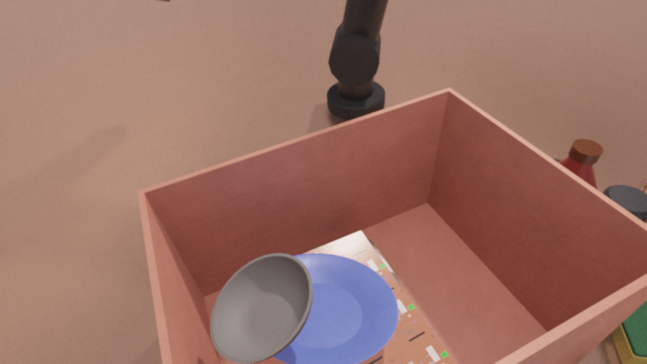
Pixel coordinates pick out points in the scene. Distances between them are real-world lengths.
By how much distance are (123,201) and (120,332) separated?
10.41 inches

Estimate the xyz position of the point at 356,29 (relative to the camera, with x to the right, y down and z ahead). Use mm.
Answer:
(62, -290, 714)

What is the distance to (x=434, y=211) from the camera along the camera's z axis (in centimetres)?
62.8

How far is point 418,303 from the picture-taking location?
1.688 ft

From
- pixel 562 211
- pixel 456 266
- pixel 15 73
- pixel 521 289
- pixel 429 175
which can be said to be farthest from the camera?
pixel 15 73

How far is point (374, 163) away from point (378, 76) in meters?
0.513

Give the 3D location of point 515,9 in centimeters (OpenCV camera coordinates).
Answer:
(62.1, -55.8, 121.3)

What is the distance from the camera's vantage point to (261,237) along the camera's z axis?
0.514m

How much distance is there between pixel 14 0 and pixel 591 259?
2.192 metres

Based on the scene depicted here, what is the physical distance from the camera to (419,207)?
2.090 feet

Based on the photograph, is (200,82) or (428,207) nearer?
(428,207)

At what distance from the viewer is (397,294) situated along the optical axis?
44.1 centimetres

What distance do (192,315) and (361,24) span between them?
0.574 m

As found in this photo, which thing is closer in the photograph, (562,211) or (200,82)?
(562,211)

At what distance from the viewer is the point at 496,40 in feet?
3.498

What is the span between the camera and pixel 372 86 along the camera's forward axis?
2.706 feet

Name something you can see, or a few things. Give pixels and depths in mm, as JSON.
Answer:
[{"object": "bowl", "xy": [261, 308], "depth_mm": 355}]

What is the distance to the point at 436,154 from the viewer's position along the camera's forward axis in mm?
569
